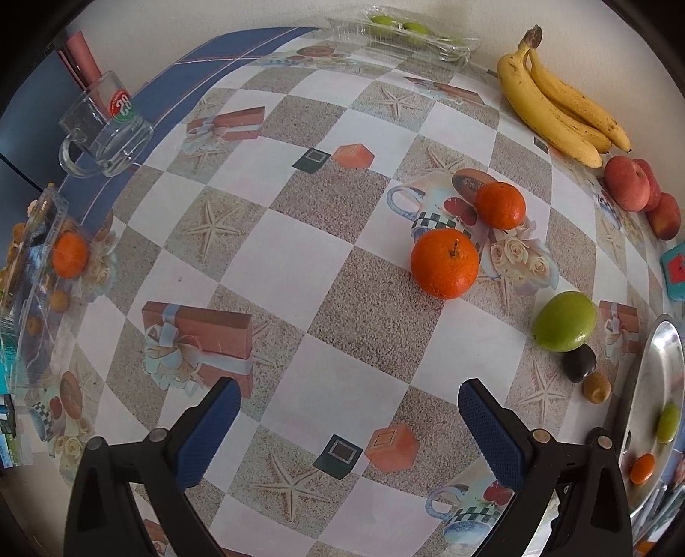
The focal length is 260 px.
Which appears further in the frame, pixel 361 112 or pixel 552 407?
pixel 361 112

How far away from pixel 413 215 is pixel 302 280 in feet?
0.283

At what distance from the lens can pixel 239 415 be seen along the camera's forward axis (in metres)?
0.138

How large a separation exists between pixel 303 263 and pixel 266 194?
0.208ft

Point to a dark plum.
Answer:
(579, 362)

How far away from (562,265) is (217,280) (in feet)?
0.861

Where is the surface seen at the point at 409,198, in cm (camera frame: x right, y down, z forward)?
(4.3, -7.2, 17.1)

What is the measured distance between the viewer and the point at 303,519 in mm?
122

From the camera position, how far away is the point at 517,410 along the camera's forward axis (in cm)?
13.8

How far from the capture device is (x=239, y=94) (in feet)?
0.658

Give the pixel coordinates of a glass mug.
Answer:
(107, 129)

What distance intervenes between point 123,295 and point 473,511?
30.6 centimetres

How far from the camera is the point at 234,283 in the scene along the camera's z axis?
157 millimetres

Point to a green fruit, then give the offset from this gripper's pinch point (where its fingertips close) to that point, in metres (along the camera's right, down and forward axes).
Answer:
(564, 321), offset (0.136, -0.022, -0.008)

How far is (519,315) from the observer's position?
0.153 m

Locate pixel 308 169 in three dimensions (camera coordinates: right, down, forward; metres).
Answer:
(-0.029, -0.099, 0.178)

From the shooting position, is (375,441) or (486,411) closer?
(486,411)

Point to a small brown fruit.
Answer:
(596, 387)

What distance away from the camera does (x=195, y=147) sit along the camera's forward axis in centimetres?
18.8

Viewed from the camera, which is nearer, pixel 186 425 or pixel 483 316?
pixel 186 425

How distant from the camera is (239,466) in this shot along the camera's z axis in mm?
131
